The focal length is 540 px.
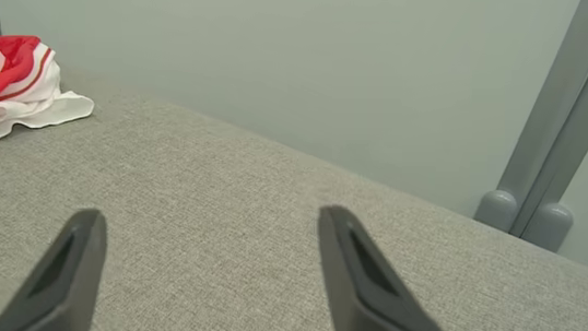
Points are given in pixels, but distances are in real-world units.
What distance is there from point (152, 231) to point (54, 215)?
6.0 cm

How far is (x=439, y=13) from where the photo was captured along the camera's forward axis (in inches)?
24.76

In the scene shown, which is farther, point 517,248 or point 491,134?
point 491,134

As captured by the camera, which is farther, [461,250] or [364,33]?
[364,33]

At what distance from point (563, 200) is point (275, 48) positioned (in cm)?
38.2

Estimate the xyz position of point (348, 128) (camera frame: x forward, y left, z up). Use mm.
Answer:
(730, -67, 47)

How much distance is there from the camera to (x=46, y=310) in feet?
0.24

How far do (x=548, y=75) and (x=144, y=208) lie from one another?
0.47 metres

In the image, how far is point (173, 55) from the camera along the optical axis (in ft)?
2.68

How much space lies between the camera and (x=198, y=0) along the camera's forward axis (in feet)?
2.49

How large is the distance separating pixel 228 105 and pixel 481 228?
485mm

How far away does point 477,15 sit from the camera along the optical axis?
614mm

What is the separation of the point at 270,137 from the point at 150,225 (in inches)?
19.38

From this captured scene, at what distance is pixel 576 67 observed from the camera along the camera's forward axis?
599 millimetres

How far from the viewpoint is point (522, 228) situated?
27.13 inches

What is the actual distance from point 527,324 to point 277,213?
14.6 cm

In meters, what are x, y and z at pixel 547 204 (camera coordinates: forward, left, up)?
(0.670, -0.281, -0.046)

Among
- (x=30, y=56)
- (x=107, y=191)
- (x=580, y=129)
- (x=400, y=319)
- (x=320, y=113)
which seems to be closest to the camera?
(x=400, y=319)

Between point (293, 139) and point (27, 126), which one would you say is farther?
point (293, 139)

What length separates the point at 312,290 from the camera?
0.29 m

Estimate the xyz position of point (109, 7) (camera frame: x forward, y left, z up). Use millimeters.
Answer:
(838, 293, 255)

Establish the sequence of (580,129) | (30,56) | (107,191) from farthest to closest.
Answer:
(580,129)
(30,56)
(107,191)

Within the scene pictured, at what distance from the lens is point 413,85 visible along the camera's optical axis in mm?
673
